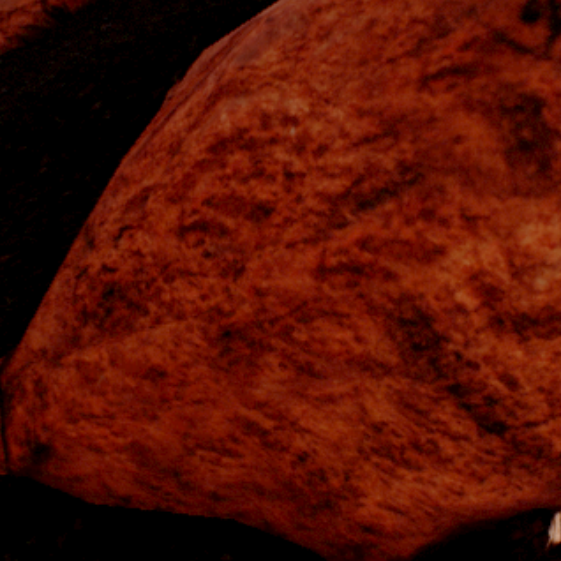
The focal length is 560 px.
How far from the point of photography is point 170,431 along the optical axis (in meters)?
3.17

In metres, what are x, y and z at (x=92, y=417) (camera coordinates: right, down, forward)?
(-1.03, 0.77, 3.27)

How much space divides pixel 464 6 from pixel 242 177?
1.25m

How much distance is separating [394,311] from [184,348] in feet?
3.53

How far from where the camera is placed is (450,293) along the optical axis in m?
2.49

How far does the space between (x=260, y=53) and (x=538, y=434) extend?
2420 millimetres

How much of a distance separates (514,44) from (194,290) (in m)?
1.84

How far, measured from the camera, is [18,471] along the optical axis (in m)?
3.62

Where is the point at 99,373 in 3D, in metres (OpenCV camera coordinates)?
(-0.98, 0.52, 3.24)

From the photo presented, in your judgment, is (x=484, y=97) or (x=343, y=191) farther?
(x=343, y=191)

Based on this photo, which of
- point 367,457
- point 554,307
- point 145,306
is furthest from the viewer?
point 145,306

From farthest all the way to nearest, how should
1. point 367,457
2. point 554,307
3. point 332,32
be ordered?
point 367,457
point 332,32
point 554,307

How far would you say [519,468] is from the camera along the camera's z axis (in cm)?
279

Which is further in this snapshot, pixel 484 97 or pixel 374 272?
pixel 374 272

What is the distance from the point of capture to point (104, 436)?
10.9 feet

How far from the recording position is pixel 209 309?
2874 millimetres

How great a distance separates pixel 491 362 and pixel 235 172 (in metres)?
1.55

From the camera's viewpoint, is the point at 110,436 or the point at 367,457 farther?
the point at 110,436

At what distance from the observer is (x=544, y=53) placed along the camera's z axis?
2176mm

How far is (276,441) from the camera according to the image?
10.1 ft

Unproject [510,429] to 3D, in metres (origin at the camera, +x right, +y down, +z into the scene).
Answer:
(1.17, 0.76, 2.72)

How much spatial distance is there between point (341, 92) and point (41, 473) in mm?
2827

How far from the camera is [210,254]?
2.88 m
